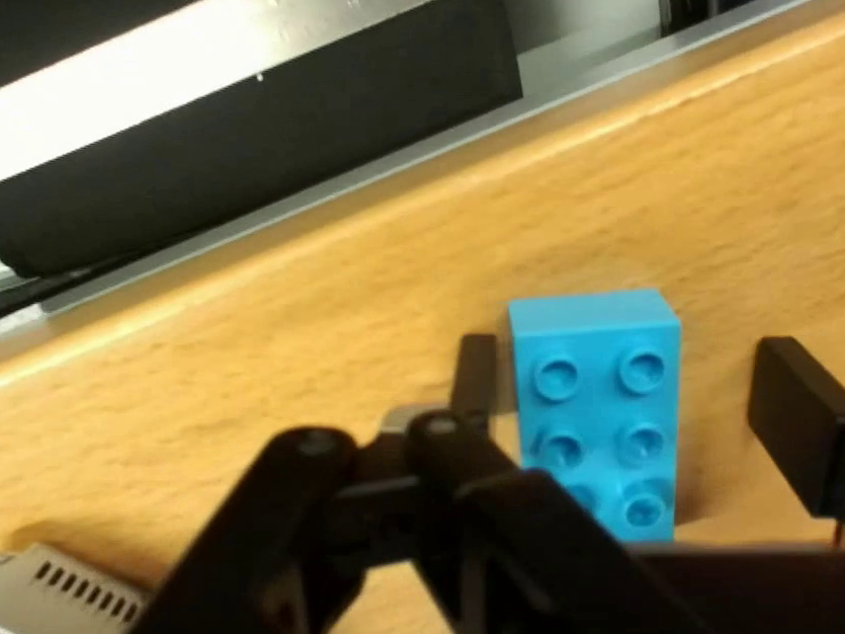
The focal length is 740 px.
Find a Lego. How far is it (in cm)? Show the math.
Location: (597, 340)
Edge pixels: (519, 426), (677, 413)
Size in the image = √((677 − 519)² + (426 − 413)²) = 159 px
Physical size ≈ 3.3 cm
Depth = focal length × physical size ÷ size in the image = 740 × 3.3 ÷ 159 = 15.4 cm
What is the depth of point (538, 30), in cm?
25.9
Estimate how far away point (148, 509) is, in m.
0.190
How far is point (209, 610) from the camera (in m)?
0.082
